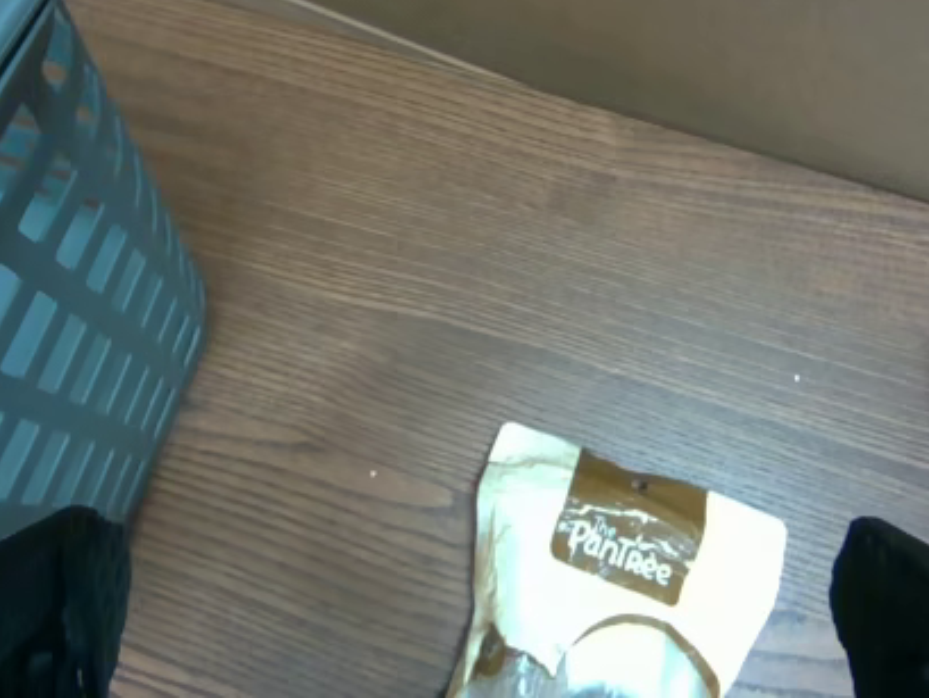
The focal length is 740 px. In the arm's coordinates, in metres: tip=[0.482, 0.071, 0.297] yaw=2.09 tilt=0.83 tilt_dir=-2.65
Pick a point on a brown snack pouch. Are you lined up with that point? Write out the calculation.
Brown snack pouch: pixel (630, 562)
Going straight down, the gripper lands at: (449, 575)
Offset right in the picture ≈ 0.088 m
Offset up in the picture ≈ 0.006 m
Picture right, in the arm's axes = (cos(yaw), sin(yaw)) = (cos(2.09), sin(2.09)) = (-0.496, 0.868)
Picture up, in the arm's axes = (-sin(yaw), cos(yaw)) = (-0.868, -0.496)
Move = offset right · picture right + offset up · picture up = 0.088 · (-0.496, 0.868) + 0.006 · (-0.868, -0.496) = (-0.049, 0.073) m
Goal = tip + move = (0.482, 0.071) + (-0.049, 0.073) = (0.433, 0.144) m
Length of the move = √((-0.049)² + 0.073²) = 0.088 m
Lined up (within 0.02 m)? 0.088 ≥ 0.02, so no
